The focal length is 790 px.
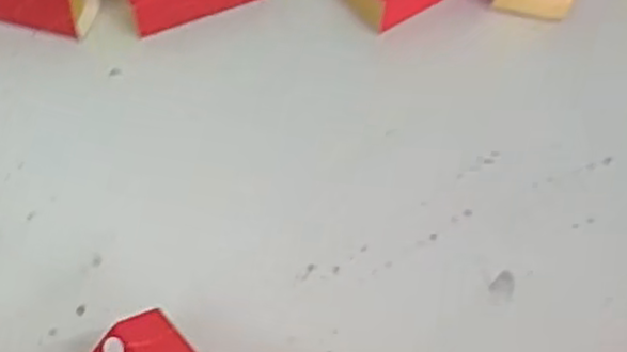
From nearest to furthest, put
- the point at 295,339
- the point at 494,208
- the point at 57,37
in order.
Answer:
the point at 295,339
the point at 494,208
the point at 57,37

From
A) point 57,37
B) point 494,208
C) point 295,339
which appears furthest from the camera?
point 57,37

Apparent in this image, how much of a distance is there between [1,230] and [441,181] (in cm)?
25.7

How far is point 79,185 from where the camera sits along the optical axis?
46.2 cm

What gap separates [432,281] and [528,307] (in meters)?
0.053

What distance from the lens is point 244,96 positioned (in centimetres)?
51.0

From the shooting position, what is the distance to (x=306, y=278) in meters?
0.439

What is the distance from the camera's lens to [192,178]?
18.56 inches

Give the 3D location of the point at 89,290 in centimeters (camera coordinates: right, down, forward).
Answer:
(-12.2, 6.3, 42.7)

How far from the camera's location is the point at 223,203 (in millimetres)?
462

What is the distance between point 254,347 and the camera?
41.6 cm

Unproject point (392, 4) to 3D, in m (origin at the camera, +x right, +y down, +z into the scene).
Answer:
(0.052, -0.113, 0.523)

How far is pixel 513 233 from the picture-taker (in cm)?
46.4

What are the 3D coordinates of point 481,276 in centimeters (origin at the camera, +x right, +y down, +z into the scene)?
(9.3, 5.6, 44.8)

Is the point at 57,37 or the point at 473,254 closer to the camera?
the point at 473,254

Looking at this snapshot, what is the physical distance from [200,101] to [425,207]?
0.519 feet

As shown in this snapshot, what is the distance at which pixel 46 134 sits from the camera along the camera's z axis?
479mm

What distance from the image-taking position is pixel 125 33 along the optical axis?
528 millimetres

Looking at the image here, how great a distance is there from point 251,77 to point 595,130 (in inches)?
8.73

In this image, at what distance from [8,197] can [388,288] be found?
226mm

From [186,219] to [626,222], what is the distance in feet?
0.839

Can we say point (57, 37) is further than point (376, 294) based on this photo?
Yes
